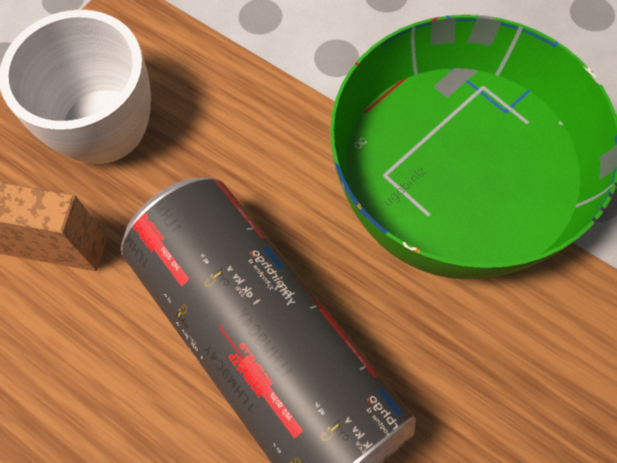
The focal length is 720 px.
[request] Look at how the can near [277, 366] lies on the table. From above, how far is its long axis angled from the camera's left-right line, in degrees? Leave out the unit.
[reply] 52
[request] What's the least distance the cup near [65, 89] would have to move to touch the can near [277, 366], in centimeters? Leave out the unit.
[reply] 4.4
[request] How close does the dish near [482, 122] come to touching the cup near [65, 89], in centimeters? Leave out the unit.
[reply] 8.5
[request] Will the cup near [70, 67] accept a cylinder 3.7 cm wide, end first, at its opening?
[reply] yes
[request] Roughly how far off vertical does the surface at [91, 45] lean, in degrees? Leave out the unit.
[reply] 7
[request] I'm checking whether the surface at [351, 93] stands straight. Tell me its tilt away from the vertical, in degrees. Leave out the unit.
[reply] 9
